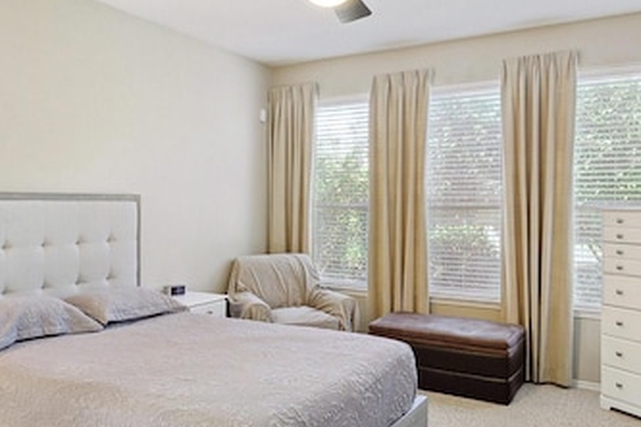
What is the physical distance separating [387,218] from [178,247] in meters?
1.91

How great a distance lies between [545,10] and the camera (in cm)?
431

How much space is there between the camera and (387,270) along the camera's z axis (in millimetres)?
5266

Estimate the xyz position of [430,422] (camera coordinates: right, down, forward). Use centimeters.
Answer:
(70, 137, 385)

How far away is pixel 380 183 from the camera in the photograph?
529 centimetres

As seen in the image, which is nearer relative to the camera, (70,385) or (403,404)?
(70,385)

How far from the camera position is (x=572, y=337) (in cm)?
468

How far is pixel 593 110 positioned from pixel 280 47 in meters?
2.62

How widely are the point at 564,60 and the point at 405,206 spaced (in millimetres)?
1701

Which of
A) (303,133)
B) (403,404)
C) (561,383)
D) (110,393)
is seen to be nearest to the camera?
(110,393)

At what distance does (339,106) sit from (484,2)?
1.84 metres

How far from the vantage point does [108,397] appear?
209 cm

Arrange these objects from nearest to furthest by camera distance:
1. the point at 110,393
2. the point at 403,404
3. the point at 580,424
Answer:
the point at 110,393 < the point at 403,404 < the point at 580,424

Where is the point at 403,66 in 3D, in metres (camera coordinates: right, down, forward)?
(0.73, -1.35, 5.26)

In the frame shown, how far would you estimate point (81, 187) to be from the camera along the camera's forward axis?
3.76 metres

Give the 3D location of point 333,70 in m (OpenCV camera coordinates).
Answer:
(0.11, -1.41, 5.58)

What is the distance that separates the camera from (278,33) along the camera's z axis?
184 inches

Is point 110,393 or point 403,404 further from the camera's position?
point 403,404

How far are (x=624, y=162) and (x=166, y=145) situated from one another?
3537mm

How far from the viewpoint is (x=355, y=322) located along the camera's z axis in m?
5.32

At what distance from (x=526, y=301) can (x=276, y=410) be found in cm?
328

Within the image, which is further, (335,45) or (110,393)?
(335,45)

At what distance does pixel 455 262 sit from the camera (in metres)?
5.15
